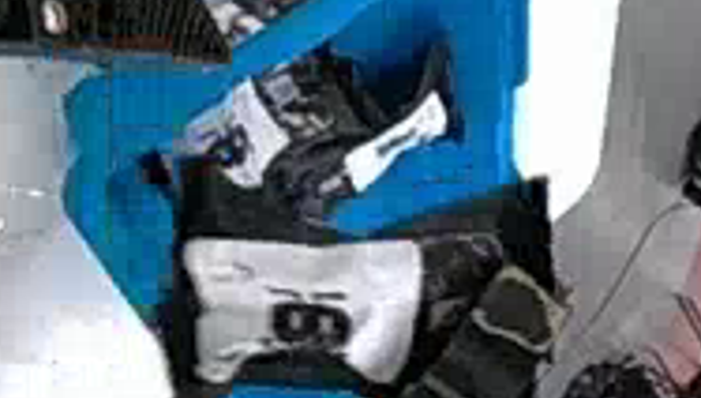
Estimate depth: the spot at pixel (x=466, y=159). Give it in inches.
Maybe 21 in.
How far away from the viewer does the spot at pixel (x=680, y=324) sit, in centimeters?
I'd estimate 520 cm.
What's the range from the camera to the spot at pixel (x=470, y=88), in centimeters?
Approximately 48 cm.
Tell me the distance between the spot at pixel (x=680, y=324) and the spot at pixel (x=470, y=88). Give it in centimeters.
approx 527 cm
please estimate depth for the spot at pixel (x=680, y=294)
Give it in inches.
Estimated at 186 in.
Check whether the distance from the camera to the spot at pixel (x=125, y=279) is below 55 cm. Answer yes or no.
yes
